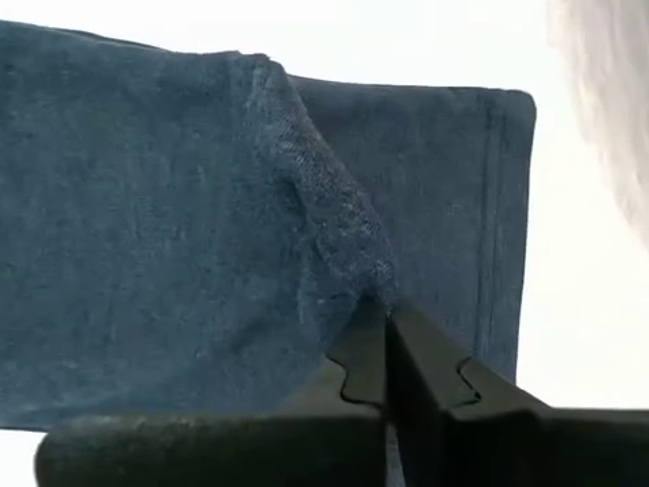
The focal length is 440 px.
Of point column 555, row 383 and point column 171, row 111, the one sitting further away is point column 555, row 383.
When point column 237, row 296 and point column 169, row 42 are compared by distance to the camera, the closer is point column 237, row 296.
From where the picture was taken, point column 253, row 279 is about 15.2 centimetres away.
Going straight from point column 253, row 279 to point column 555, row 383 covers 16.3 centimetres.
